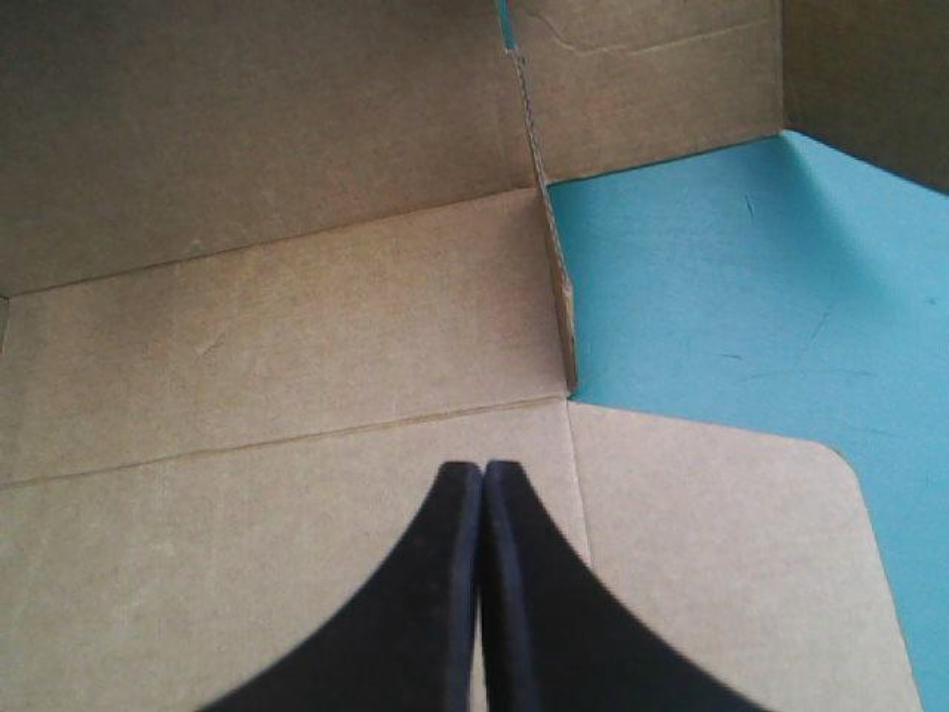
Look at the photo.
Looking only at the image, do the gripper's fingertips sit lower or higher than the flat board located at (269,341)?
Lower
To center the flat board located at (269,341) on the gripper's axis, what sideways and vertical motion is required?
0.096 m to the left; 0.055 m down
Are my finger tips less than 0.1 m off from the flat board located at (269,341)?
No
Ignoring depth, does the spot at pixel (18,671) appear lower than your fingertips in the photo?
Yes
